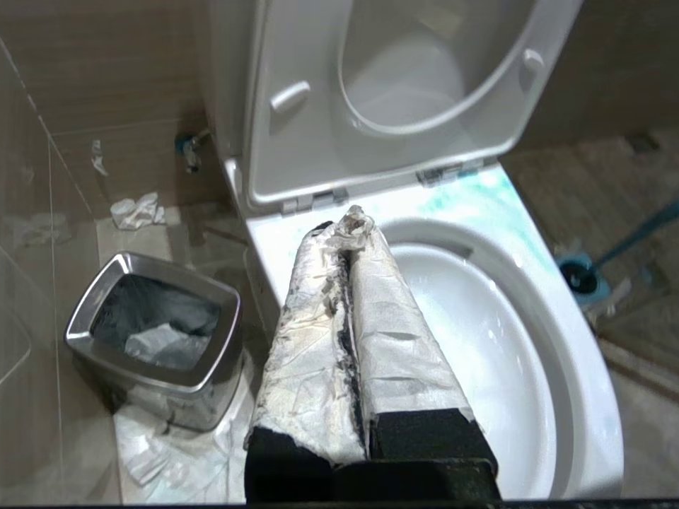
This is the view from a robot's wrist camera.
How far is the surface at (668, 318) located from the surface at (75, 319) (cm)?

106.9

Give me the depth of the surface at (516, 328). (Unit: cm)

57.0

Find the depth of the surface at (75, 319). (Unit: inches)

24.3

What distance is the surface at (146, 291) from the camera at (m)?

0.710

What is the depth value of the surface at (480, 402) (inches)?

21.1

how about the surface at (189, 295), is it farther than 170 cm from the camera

no

